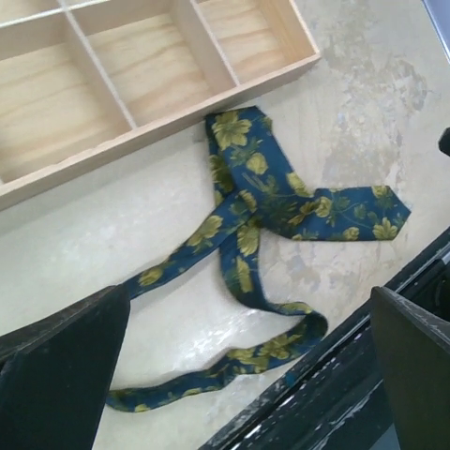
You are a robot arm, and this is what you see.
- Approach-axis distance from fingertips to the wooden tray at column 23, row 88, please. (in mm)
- 235 millimetres.
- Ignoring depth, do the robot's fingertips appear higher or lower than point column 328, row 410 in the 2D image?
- Higher.
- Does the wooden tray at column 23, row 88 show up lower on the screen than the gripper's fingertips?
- No.
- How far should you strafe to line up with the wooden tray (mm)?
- 201 millimetres to the left.
